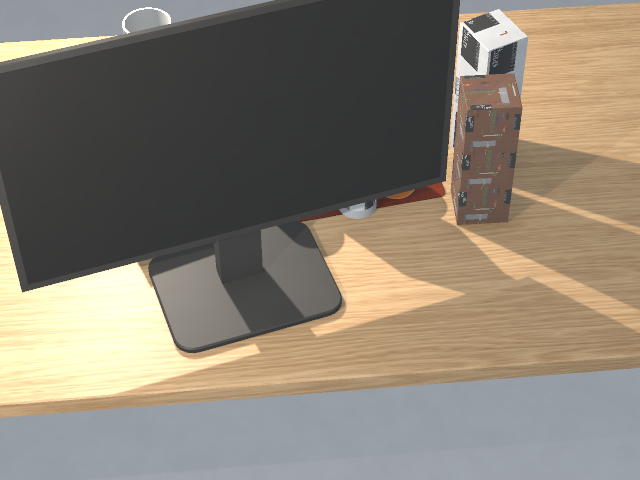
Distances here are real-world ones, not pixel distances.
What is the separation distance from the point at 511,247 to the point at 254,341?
14.47 inches

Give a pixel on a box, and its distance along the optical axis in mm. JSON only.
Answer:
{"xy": [485, 148], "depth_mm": 1772}

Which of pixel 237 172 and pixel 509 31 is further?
pixel 509 31

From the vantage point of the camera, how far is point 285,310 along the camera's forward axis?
1760mm

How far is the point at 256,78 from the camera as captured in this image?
1554mm

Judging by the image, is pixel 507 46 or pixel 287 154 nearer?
pixel 287 154

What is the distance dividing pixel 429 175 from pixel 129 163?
40.0 centimetres

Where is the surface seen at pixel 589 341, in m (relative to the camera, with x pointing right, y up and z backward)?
(0.333, -0.125, -1.735)

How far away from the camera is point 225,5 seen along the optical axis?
353.5 centimetres

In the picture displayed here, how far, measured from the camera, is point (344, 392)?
2.704 metres

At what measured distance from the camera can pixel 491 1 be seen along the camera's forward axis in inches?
139.25

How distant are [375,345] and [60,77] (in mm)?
528

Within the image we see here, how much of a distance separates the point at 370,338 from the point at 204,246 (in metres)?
0.260

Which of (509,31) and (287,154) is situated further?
(509,31)

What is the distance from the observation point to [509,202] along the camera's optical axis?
6.057 feet

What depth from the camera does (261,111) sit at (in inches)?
62.66

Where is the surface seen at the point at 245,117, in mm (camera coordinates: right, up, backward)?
(-84, 139, -1589)

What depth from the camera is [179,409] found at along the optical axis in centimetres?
268.0
